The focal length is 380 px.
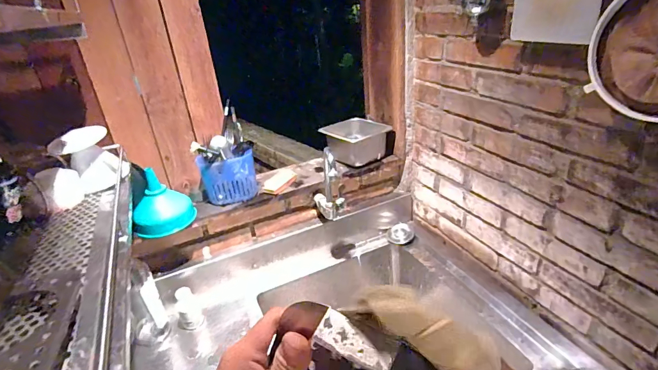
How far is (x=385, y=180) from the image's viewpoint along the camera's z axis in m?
1.15

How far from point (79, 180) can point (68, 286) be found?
0.34m

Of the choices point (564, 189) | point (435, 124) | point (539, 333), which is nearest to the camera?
point (564, 189)

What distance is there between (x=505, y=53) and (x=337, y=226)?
60.6 centimetres

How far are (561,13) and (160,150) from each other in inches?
34.57

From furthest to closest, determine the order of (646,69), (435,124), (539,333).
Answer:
1. (435,124)
2. (539,333)
3. (646,69)

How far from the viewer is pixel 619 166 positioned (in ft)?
1.94

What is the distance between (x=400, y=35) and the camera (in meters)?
0.96

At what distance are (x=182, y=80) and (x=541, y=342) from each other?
0.98 metres

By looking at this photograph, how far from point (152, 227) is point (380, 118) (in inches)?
27.41

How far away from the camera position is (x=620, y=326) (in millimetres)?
664

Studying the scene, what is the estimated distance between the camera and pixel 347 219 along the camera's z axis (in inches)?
42.82

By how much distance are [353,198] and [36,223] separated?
2.449 ft

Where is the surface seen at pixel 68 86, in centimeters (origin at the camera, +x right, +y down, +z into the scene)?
(-57.5, -21.8, 83.0)

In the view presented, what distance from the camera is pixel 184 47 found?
34.12 inches

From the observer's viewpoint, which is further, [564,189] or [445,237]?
[445,237]

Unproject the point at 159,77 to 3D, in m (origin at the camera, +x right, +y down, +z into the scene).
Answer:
(-0.392, -0.250, 0.872)

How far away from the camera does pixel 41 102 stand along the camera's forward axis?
80.1cm

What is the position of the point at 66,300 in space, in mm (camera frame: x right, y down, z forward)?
(-292, 128, 418)

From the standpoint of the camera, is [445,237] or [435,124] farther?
[445,237]

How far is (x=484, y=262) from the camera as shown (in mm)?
941

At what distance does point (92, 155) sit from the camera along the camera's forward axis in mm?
732

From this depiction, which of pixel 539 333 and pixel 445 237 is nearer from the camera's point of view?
pixel 539 333
